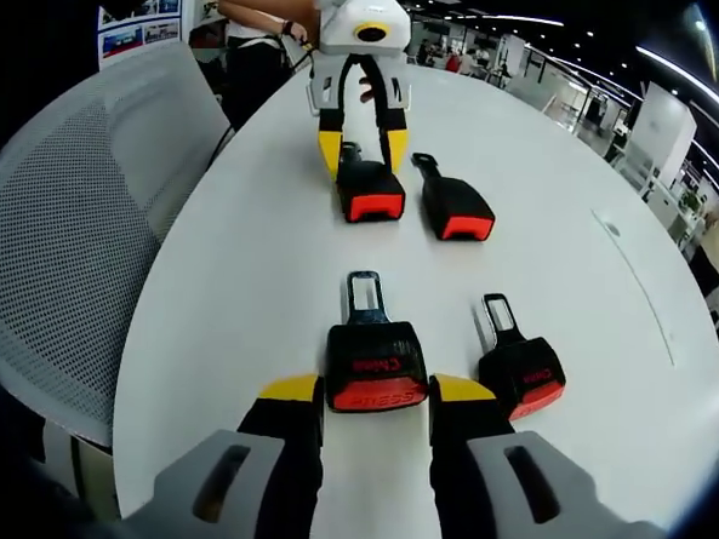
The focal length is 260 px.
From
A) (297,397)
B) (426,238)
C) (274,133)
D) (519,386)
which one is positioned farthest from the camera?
(274,133)

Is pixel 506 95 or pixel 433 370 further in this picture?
pixel 506 95

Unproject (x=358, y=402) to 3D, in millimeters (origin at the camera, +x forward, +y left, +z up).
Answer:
(113, 1, -64)

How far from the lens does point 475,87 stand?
0.824 meters

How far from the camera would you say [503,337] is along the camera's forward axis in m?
0.151

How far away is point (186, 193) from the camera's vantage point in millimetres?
268

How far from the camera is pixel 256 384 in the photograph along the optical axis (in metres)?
0.133

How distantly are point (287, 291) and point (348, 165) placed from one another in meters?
0.136

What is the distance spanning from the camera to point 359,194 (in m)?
0.201

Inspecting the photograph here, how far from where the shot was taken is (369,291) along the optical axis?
17.4 cm

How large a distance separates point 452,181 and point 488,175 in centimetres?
12.9

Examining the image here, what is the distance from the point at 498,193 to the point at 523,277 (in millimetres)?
143

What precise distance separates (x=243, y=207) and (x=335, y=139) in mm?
110

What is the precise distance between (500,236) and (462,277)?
8.3 cm

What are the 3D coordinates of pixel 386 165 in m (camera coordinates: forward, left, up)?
(0.236, -0.026, 0.102)

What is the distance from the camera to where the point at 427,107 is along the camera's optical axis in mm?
510

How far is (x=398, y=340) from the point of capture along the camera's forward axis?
0.131 meters

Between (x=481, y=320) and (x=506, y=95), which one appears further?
(x=506, y=95)

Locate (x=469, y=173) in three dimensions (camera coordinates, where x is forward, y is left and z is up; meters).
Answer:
(0.312, -0.150, 0.132)

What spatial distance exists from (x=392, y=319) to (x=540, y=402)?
0.114m

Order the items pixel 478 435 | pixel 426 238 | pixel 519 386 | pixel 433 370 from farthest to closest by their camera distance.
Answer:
pixel 426 238 > pixel 433 370 > pixel 519 386 > pixel 478 435

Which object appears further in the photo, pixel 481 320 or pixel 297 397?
pixel 481 320

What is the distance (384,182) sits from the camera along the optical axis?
21.5 cm
